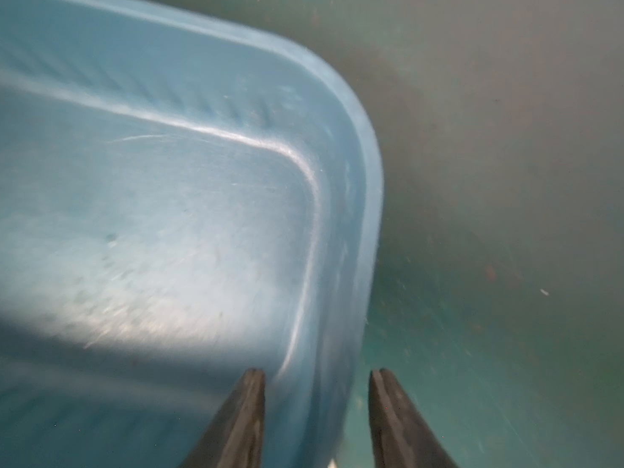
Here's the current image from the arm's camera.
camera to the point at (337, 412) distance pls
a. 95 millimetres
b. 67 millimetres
a
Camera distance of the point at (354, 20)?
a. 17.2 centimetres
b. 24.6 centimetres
a
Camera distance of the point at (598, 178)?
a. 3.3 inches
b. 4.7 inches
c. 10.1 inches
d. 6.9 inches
d
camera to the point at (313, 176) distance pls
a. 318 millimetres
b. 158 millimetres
b
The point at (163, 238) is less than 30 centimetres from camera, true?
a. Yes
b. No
a
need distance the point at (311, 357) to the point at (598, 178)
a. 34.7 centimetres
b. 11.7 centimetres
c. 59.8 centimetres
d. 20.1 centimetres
d
